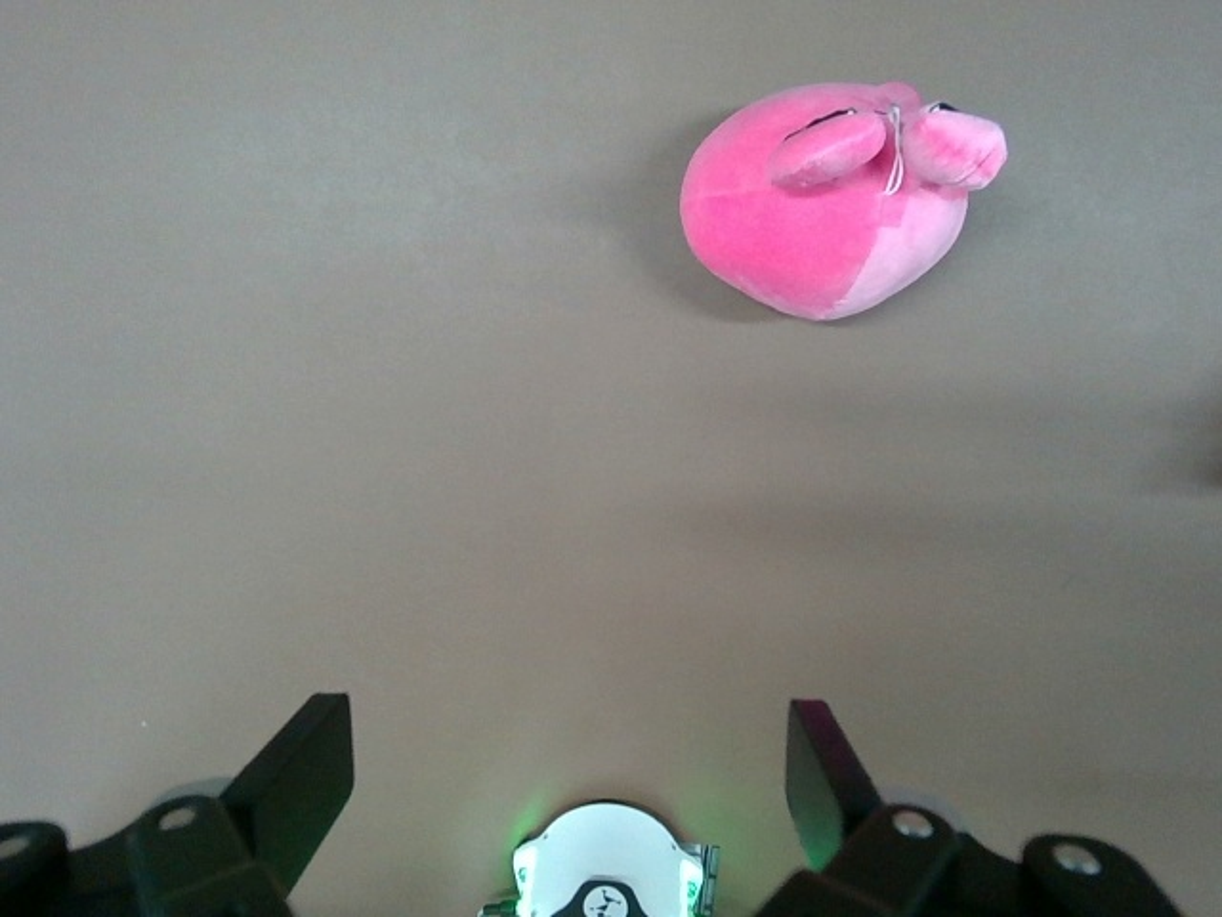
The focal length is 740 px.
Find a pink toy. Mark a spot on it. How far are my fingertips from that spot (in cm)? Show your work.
Where the fingertips would meet: at (569, 746), depth ≈ 16.4 cm
Pink toy: at (825, 195), depth ≈ 42.4 cm
Ahead = object depth - fingertip depth = 42.4 - 16.4 = 26.0 cm
Right of the fingertips ≈ 13.1 cm
Down from the fingertips ≈ -21.8 cm
Distance = sqrt(ahead^2 + right^2 + down^2) = sqrt(26.0^2 + 13.1^2 + (-21.8)^2) = 36.4 cm
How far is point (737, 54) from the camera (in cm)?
53.3
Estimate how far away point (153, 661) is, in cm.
69.0
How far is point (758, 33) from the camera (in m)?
0.53
